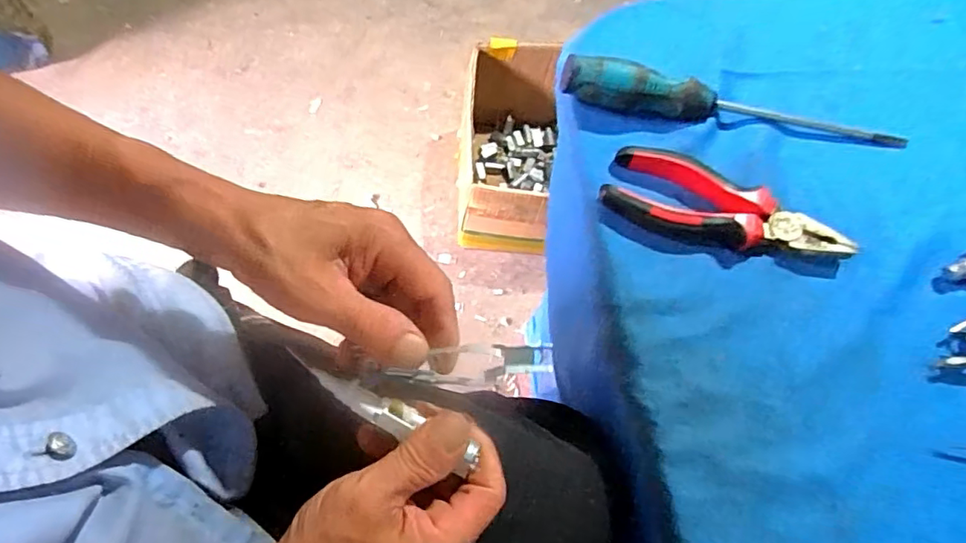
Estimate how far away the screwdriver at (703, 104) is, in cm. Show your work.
Edges: (568, 56), (904, 148)
Physical size across the line of sight ≈ 24.3 cm
Size in the image = √((904 - 568)² + (148 - 56)²) = 348 px
Focal length ≈ 570 px
Distance = focal length × physical size / size in the image = 570 × 24.3 / 348 = 39.8 cm
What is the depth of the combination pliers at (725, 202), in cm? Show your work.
Edges: (610, 166), (858, 250)
Physical size across the line of sight ≈ 17.5 cm
Size in the image = √((858 - 610)² + (250 - 166)²) = 262 px
Distance = focal length × physical size / size in the image = 570 × 17.5 / 262 = 38.1 cm
